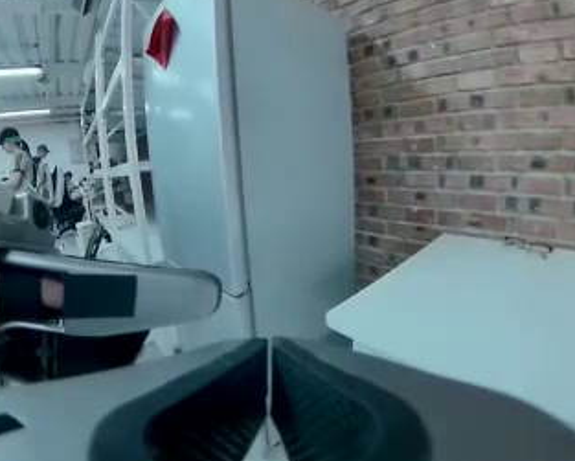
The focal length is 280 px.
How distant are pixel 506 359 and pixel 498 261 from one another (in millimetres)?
362

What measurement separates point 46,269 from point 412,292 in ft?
1.799

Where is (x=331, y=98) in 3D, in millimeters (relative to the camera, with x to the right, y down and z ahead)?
(144, -414, 808)

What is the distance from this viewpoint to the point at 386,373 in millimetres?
80

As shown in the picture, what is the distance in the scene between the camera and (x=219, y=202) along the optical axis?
0.613 meters

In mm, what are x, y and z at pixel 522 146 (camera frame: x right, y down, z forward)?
(644, -210, 610)

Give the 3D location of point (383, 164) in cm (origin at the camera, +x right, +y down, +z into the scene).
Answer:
(33.8, -22.7, 93.2)

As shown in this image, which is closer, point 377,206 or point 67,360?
point 67,360

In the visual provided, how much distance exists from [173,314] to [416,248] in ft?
3.063

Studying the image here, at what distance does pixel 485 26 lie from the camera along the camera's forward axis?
568 millimetres

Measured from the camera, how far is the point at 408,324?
426 mm

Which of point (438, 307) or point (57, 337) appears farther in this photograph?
point (438, 307)

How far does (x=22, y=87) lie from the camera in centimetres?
298.1

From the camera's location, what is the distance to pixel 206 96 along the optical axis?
557 millimetres

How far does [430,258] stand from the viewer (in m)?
0.662

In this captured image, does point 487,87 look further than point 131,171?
No

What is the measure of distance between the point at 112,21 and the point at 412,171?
62.91 inches

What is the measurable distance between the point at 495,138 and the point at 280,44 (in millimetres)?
651

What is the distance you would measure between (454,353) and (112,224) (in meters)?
1.906

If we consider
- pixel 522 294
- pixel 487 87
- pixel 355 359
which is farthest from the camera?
pixel 487 87

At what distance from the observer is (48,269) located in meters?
0.099

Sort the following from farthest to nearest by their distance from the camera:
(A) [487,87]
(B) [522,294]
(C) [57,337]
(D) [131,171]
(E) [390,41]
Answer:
1. (D) [131,171]
2. (E) [390,41]
3. (A) [487,87]
4. (B) [522,294]
5. (C) [57,337]

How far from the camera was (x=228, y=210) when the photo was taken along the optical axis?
0.606m
